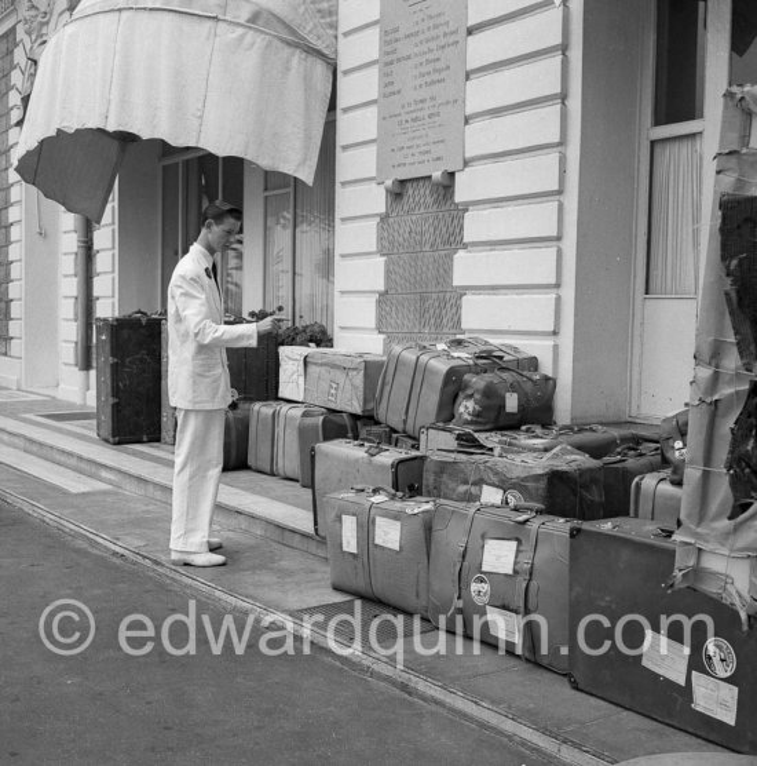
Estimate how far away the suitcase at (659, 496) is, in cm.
535.9
